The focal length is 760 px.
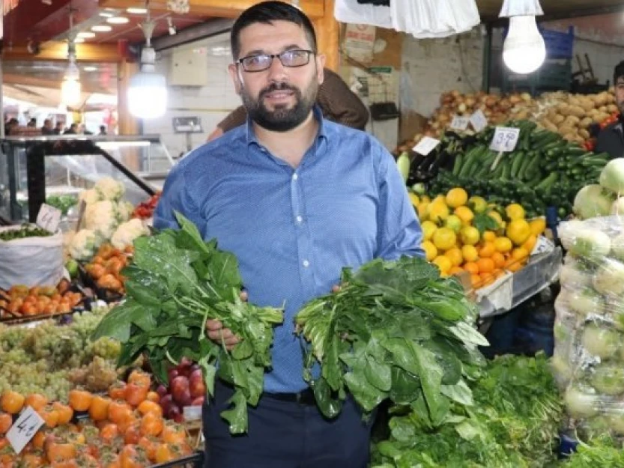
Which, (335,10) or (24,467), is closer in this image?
(24,467)

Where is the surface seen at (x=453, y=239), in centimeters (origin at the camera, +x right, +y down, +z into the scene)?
(85, 3, 456)

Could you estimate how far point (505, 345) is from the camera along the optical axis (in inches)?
201

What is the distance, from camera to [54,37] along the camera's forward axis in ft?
38.9

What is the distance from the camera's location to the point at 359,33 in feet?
23.6

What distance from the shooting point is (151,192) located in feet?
23.0

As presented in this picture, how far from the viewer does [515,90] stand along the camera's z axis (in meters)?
8.35

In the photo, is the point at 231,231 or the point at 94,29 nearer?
the point at 231,231

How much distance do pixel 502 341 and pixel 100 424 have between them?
2.71 m

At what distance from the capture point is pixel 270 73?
2.38m

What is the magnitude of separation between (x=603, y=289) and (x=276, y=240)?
1265 mm

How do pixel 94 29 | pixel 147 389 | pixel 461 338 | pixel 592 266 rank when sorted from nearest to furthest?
pixel 461 338
pixel 592 266
pixel 147 389
pixel 94 29

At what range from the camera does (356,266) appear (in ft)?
8.07

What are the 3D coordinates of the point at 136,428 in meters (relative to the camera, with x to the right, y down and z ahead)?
(-0.81, 0.90, 3.51)

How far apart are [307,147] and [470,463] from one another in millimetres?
1194

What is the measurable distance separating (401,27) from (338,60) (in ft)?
8.56

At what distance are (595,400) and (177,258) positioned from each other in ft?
5.54

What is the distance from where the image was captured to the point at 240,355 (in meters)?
2.13

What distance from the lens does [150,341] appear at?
2.21 metres

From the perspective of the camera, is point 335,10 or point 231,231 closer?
point 231,231

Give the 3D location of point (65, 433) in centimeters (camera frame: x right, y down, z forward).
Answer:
(-113, 92, 349)

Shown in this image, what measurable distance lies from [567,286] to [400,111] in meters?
5.26

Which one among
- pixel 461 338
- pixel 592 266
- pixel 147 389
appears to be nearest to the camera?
pixel 461 338
